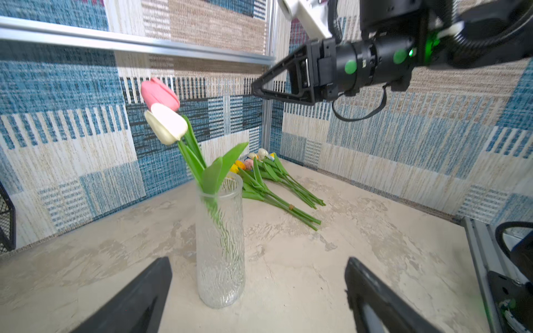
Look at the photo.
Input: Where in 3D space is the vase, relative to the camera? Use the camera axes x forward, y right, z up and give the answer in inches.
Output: (9.6, -1.9, -2.4)
